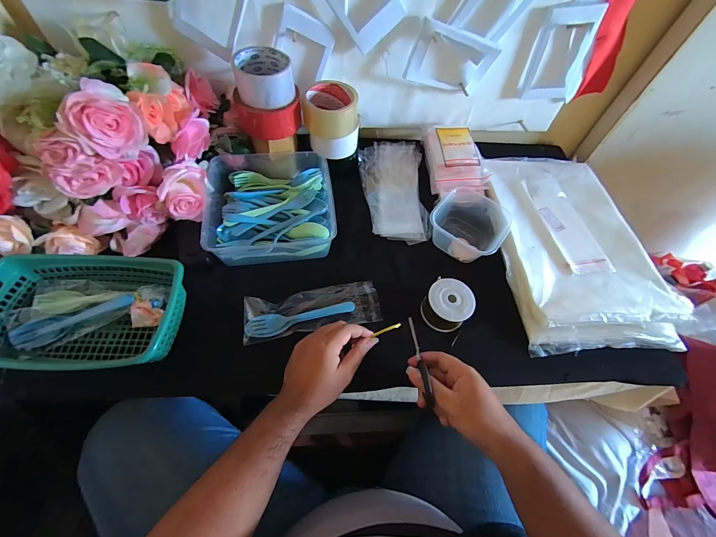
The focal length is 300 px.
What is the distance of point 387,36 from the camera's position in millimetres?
512

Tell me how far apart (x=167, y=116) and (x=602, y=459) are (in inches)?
48.11

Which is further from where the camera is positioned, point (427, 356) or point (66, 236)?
point (66, 236)

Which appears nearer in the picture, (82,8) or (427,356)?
(427,356)

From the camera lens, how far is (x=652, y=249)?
43.29 inches

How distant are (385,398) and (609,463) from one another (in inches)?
29.59

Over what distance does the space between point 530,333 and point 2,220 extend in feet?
2.54

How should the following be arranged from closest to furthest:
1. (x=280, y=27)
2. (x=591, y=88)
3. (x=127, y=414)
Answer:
(x=127, y=414) < (x=280, y=27) < (x=591, y=88)

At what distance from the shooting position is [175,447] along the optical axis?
1.446 feet

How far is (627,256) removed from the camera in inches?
20.35

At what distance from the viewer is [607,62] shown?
1.880ft

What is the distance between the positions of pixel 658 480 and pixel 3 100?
5.044ft

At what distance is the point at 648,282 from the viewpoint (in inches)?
19.43

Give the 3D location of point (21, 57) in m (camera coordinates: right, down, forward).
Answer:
(-0.404, -0.253, 0.365)

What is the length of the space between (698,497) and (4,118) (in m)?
1.63

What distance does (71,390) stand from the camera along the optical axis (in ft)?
1.54

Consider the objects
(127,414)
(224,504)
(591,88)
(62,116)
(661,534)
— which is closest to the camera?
(224,504)

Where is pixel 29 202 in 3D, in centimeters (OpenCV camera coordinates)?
(-46.6, -9.4, 43.1)

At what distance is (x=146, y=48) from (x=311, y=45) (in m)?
0.25

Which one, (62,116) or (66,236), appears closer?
(62,116)

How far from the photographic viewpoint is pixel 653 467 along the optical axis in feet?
2.68

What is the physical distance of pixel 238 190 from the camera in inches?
21.38

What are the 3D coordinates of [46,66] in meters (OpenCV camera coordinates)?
(-0.432, -0.280, 0.421)
